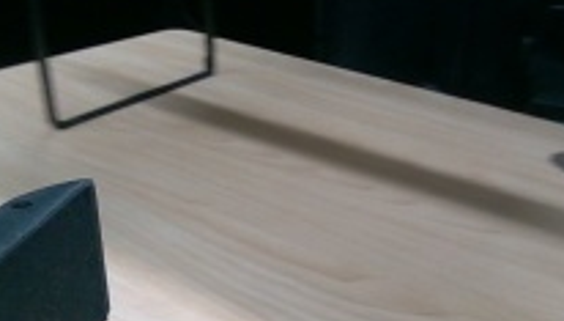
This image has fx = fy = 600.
Range to the spot at pixel (105, 4)?
1: 151.5 cm
2: 92.3 cm
3: 34.3 cm
4: 56.3 cm
Answer: 1: 151.5 cm
Camera distance of the spot at pixel (228, 20)?
1: 526.6 cm
2: 318.8 cm
3: 193.0 cm
4: 870.0 cm
Answer: 3: 193.0 cm
With the spot at pixel (505, 240) as zero, what's the depth of the spot at pixel (203, 135)?
1: 23.9 cm
2: 14.1 cm
Answer: 2: 14.1 cm
Find the distance between the spot at pixel (228, 20) and the spot at pixel (105, 4).
1: 92.6 cm
2: 49.7 cm
Answer: 2: 49.7 cm
Does the spot at pixel (401, 75) lie farther from the camera than the spot at pixel (527, 314)?
1: No
2: Yes
Answer: 2: Yes
Give the depth of the spot at pixel (198, 176) relative to the camera.
1: 81.5 cm
2: 46.9 cm
3: 141.4 cm
Answer: 2: 46.9 cm
